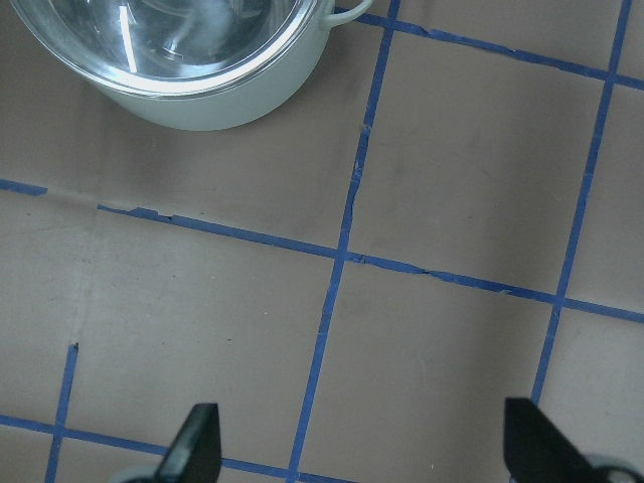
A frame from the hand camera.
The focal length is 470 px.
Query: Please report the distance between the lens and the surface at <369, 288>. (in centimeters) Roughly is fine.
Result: 49 centimeters.
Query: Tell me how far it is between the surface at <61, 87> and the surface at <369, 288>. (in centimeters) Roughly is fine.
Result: 37 centimeters.
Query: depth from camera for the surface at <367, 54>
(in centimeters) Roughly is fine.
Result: 47 centimeters.
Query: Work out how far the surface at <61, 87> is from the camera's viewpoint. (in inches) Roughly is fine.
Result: 18 inches.
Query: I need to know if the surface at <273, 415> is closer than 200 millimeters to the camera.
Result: No.
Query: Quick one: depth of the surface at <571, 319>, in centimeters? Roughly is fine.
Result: 50 centimeters.
